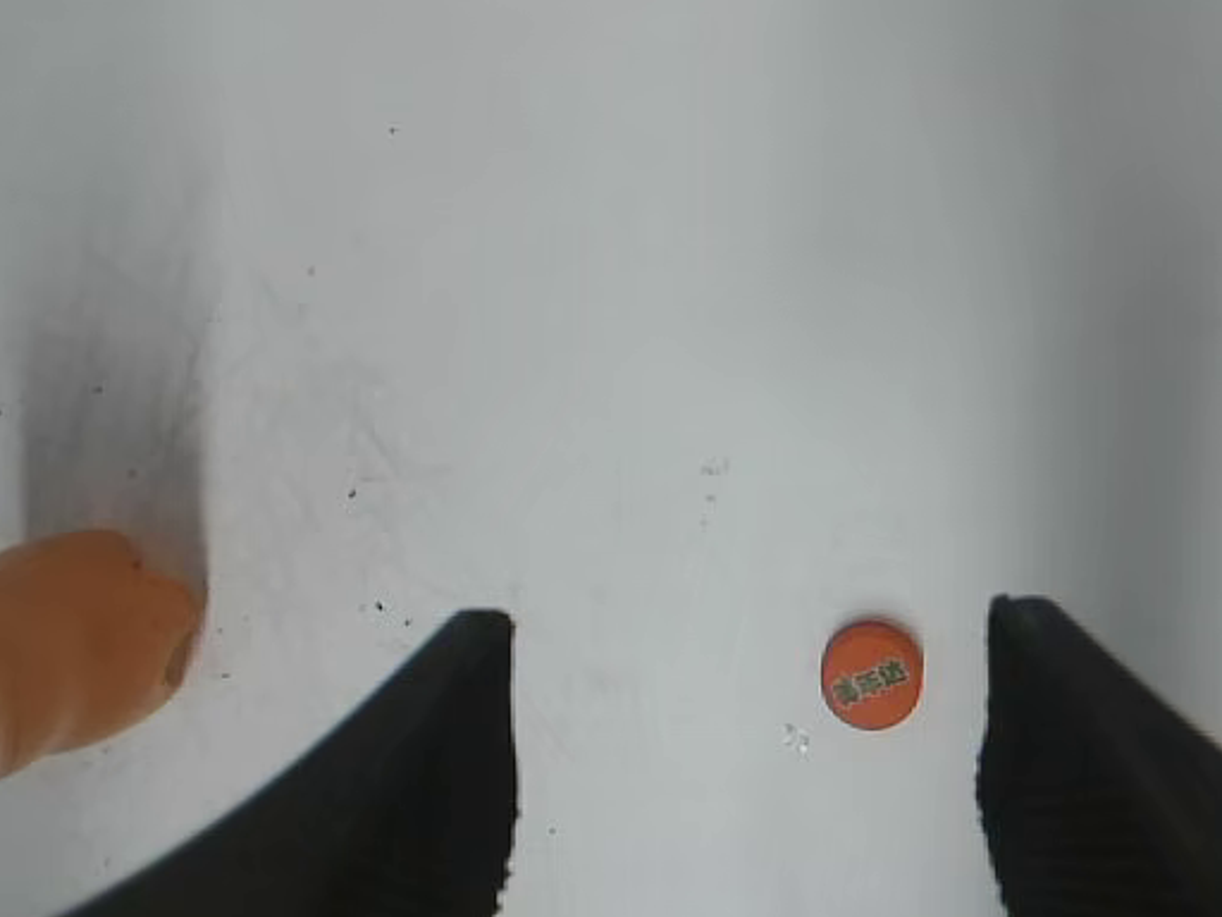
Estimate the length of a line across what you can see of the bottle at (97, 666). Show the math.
Physical span ≈ 6.1 cm
Edge pixels: (97, 531), (97, 739)
Span in the image = 739 - 531 = 208 px
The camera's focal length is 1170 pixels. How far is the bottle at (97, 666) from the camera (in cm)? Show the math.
Depth = focal length · physical span / span in the image = 1170 · 6.1 / 208 = 34.3 cm
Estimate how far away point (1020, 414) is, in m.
0.333
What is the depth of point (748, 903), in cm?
36.1
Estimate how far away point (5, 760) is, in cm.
29.5
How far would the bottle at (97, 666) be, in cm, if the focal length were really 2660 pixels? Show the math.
Depth = focal length · physical span / span in the image = 2660 · 6.1 / 208 = 78.0 cm
